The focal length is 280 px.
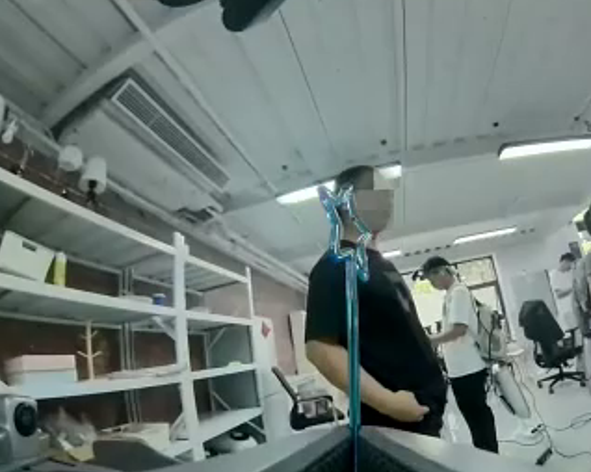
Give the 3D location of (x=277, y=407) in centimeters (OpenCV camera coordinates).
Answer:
(-25.2, 181.7, 268.5)

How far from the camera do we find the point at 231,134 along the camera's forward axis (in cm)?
244.5

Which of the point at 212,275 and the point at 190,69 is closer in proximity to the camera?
the point at 190,69

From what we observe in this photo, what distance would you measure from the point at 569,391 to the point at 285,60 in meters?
4.262

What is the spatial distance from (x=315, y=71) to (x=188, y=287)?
2.236 meters

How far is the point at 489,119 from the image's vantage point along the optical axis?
7.574 feet

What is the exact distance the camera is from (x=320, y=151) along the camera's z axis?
2760 millimetres

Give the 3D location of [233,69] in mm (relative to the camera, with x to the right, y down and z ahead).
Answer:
(-458, -1156, 1900)

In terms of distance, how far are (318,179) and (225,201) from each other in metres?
1.083

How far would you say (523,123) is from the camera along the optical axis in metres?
2.286

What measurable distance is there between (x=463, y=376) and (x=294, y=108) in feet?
7.648

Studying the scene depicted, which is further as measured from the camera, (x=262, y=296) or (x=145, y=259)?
(x=262, y=296)

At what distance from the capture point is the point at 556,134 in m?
2.342

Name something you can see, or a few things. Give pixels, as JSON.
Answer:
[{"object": "thin blue star stick", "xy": [350, 368]}]

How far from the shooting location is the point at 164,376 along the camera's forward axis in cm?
150.2

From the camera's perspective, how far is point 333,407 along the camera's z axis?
229.4 centimetres

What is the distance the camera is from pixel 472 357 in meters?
1.364

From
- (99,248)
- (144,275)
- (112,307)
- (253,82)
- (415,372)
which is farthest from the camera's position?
(144,275)
